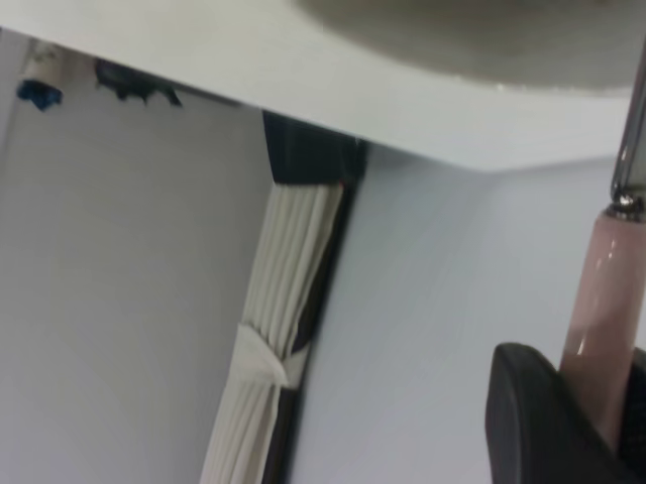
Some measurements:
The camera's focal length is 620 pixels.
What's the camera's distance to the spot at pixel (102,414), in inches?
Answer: 55.3 inches
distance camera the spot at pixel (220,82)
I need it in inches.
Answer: 22.9 inches
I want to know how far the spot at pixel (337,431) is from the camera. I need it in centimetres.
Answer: 10.0 centimetres
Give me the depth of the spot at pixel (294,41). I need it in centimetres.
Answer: 44.1 centimetres
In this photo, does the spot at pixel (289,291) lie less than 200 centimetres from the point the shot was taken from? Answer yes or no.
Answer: yes
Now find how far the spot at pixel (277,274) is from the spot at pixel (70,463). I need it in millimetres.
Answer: 643 millimetres
